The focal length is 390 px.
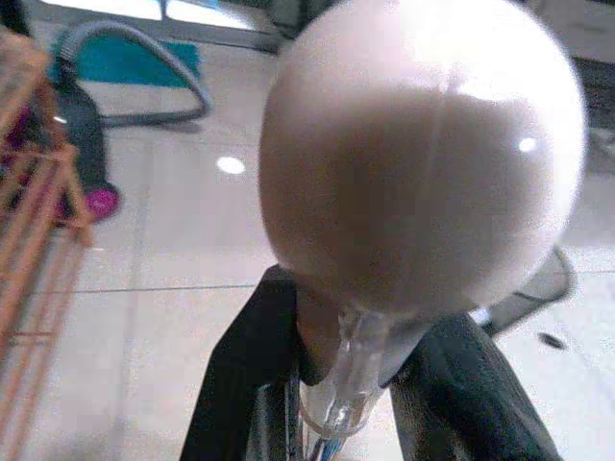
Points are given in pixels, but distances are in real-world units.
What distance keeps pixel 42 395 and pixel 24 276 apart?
0.22 metres

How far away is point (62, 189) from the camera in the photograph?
739 millimetres

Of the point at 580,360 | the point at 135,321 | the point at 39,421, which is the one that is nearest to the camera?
the point at 39,421

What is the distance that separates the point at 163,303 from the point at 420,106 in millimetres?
835

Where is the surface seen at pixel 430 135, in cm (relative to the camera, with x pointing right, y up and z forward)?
(1.5, 1.2, 4.9)

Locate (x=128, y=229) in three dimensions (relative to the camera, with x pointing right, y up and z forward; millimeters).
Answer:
(-413, 7, 893)

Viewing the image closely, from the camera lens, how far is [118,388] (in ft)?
2.24

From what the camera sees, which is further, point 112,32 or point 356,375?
point 112,32

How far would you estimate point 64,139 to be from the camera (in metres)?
0.67

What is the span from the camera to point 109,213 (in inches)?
34.45

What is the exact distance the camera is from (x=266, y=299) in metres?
0.08

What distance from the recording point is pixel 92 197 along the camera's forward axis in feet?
2.70

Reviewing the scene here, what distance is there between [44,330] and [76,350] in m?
0.07

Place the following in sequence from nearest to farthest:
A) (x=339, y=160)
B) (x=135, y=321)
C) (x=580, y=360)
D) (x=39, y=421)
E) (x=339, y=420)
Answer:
(x=339, y=160) < (x=339, y=420) < (x=39, y=421) < (x=135, y=321) < (x=580, y=360)

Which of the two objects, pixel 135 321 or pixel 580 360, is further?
pixel 580 360

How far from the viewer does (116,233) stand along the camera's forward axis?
879 millimetres

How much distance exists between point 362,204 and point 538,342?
1.08 meters

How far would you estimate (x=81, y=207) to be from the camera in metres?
0.76

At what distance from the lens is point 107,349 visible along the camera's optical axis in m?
0.72

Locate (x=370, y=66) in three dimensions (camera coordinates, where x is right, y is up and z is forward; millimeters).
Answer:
(8, 21, 49)

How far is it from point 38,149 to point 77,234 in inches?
8.49

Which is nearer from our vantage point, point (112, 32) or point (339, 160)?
point (339, 160)

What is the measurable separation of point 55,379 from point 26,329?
0.346 feet
